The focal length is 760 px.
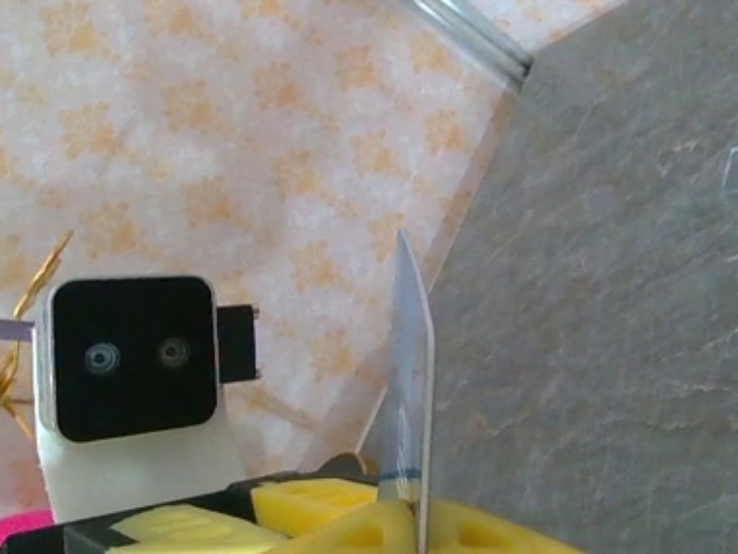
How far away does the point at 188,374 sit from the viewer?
0.202 m

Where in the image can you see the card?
(417, 376)

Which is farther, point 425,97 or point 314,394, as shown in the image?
point 425,97

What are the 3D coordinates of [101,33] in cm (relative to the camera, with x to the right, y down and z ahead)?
(-24.8, -22.7, 71.8)

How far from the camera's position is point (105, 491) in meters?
0.192

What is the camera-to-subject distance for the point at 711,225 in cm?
43.8

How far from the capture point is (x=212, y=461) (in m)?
0.204

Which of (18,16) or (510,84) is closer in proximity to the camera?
(18,16)

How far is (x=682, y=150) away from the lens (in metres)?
0.501

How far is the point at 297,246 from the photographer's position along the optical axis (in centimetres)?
78.5

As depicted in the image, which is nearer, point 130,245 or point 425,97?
point 130,245

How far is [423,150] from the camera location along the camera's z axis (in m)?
0.849

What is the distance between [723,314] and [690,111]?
186 mm

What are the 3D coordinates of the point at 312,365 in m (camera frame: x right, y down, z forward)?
(-0.056, 0.090, 0.785)

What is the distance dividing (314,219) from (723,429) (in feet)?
1.671

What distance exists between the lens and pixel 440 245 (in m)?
0.851

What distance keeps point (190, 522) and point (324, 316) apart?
2.082 ft

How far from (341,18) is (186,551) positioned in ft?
2.489
